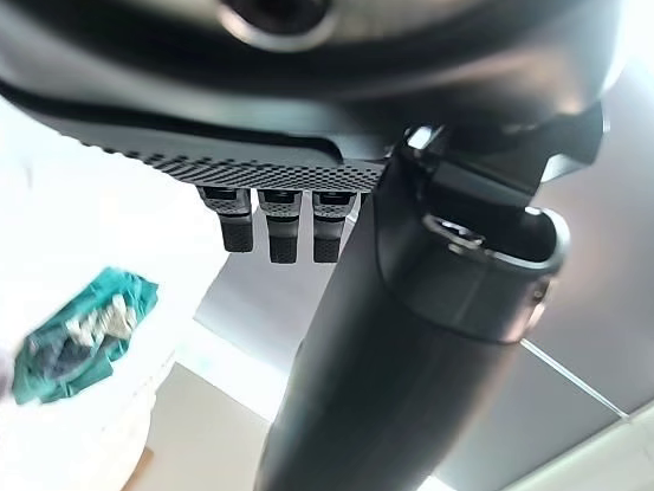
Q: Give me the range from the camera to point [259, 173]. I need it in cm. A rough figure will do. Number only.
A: 8
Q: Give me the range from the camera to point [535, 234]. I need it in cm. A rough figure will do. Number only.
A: 6
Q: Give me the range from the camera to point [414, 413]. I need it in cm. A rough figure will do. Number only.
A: 6
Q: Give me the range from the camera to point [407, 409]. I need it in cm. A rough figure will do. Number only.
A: 6
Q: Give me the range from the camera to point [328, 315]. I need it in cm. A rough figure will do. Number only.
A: 7
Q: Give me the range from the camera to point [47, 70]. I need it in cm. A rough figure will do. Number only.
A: 5
